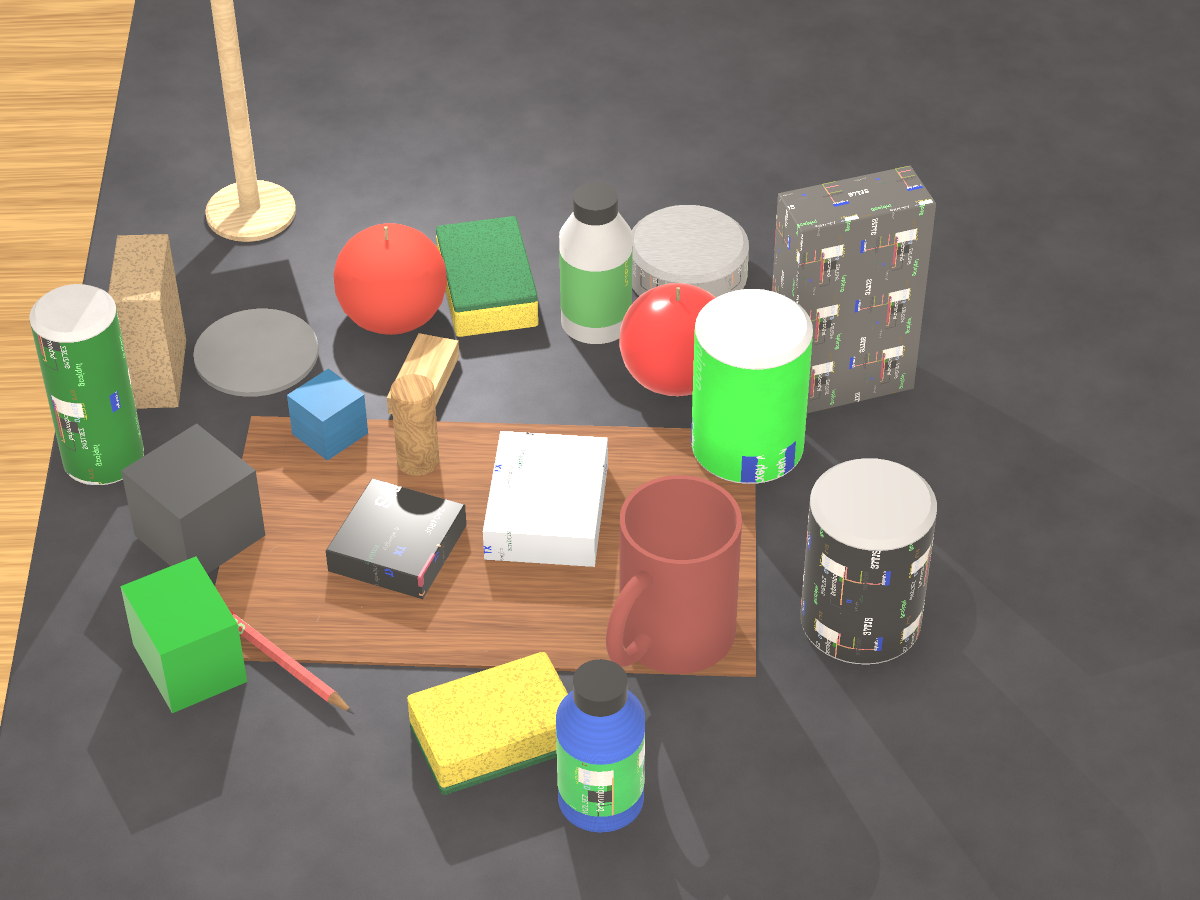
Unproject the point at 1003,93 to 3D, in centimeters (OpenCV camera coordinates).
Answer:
(31.3, -27.6, 185.4)

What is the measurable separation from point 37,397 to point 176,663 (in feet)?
3.937

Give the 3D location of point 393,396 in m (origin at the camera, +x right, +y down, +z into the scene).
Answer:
(-0.131, -0.034, 1.516)

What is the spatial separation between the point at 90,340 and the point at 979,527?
1.871ft

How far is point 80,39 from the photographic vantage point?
9.810 ft

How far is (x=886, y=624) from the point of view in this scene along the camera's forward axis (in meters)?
1.418

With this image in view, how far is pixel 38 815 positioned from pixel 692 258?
0.593 meters

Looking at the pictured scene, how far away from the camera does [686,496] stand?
4.687ft

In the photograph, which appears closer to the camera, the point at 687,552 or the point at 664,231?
the point at 687,552

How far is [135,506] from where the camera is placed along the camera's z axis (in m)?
1.494

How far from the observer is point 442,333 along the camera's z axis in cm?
166.0

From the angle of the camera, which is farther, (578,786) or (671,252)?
(671,252)

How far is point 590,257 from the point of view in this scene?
1.597 meters

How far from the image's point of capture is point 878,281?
5.040 ft

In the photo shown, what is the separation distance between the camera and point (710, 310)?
1.507 metres

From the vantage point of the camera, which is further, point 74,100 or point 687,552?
point 74,100

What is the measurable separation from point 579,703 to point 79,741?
1.035 ft

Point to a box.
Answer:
(546, 499)
